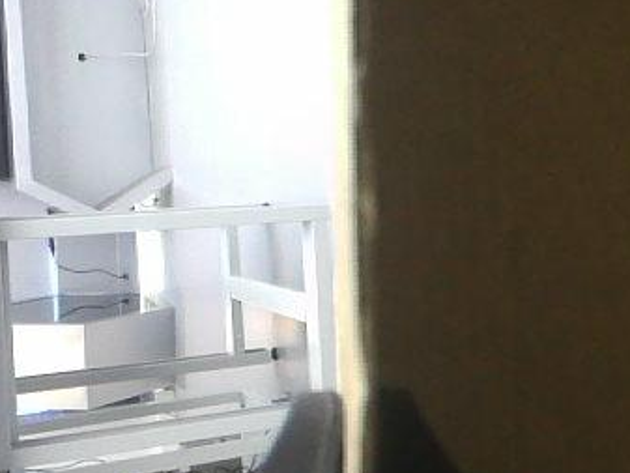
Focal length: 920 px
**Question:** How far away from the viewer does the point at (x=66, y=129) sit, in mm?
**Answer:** Approximately 4583 millimetres.

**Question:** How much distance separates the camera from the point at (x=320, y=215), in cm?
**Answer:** Somewhere near 250.9 centimetres.

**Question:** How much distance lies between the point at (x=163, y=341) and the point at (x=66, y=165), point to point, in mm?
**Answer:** It comes to 1103 millimetres.

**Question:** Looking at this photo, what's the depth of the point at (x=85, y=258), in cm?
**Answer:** It's about 482.2 centimetres away.

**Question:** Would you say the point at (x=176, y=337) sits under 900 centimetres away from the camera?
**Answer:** yep

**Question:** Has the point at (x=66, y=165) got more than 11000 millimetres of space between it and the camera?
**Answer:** nope

